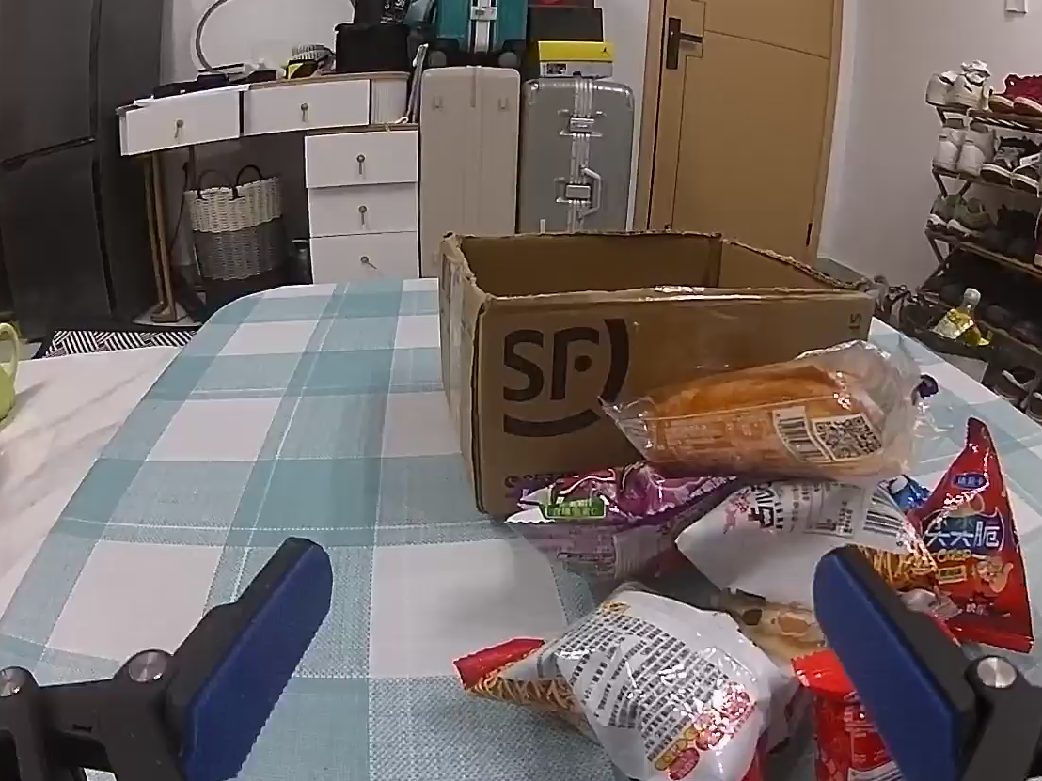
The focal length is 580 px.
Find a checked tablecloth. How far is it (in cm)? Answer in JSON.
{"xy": [288, 448], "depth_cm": 38.0}
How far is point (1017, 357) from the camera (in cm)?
200.7
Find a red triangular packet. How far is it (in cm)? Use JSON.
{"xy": [974, 542], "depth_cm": 24.0}
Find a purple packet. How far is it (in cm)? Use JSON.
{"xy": [617, 505], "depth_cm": 26.9}
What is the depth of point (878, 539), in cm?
20.3
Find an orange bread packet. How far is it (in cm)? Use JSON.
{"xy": [767, 420], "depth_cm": 21.9}
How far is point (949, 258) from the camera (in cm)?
244.1
